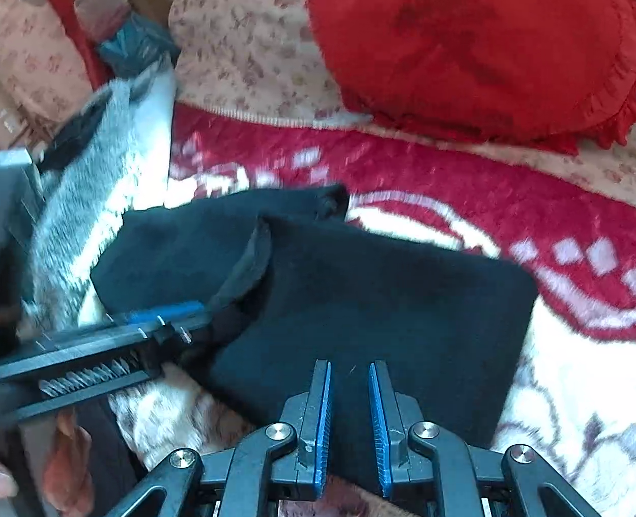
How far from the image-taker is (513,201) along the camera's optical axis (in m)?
0.192

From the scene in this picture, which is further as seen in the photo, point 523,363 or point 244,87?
point 244,87

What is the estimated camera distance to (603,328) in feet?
0.378

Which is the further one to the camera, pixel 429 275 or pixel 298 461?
pixel 429 275

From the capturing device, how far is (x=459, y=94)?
0.268 m

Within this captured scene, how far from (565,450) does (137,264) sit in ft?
1.209

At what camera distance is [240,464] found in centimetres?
6.1

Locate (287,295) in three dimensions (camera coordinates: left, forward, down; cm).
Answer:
(1.6, 16.0, 1.9)

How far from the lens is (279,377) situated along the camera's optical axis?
0.135 meters

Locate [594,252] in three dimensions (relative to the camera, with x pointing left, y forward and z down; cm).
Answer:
(-17.4, 14.2, -0.9)

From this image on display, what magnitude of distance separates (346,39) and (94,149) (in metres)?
0.395

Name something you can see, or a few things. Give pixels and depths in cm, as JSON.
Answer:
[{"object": "pants", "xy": [382, 296], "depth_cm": 13.7}]

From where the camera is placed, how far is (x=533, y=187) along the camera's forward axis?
0.195 m

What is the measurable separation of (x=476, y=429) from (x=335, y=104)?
487mm

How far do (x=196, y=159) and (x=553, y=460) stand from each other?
1.727 ft

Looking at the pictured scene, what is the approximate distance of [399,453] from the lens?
65mm

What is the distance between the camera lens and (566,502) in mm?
35

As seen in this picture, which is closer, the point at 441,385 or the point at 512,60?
the point at 441,385
